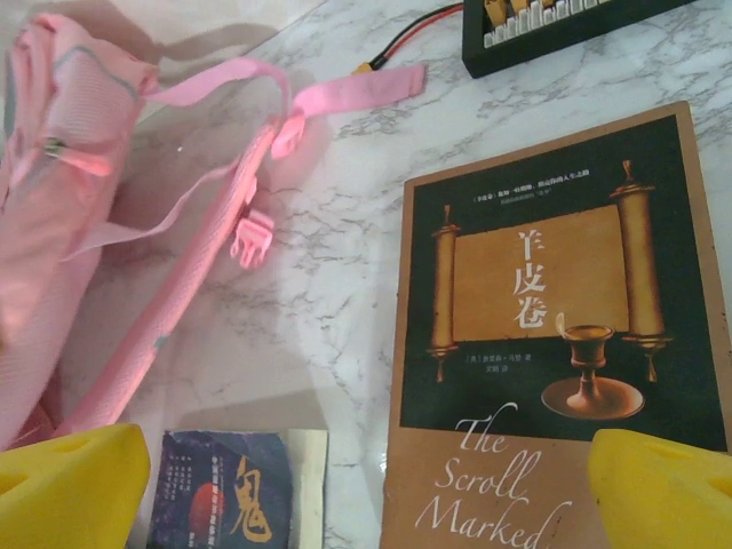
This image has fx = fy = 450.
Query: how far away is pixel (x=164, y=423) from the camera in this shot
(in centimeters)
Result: roughly 35.8 cm
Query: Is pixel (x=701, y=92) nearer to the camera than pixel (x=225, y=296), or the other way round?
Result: pixel (x=701, y=92)
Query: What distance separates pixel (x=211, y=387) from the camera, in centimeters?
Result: roughly 34.1 cm
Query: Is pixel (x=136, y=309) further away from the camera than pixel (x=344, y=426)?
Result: yes
